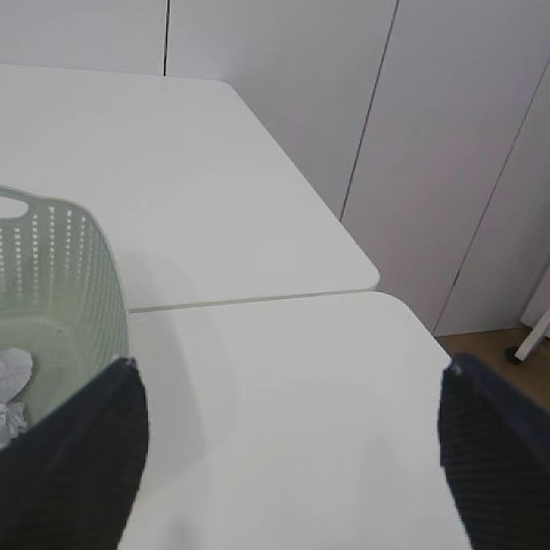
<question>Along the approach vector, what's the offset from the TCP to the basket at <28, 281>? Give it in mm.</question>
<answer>~262 millimetres.</answer>
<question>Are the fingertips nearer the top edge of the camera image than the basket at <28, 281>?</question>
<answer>No.</answer>
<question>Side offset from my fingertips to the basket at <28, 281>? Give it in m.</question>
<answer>Left by 0.182 metres.</answer>
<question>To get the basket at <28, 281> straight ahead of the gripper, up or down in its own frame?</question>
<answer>Down.</answer>
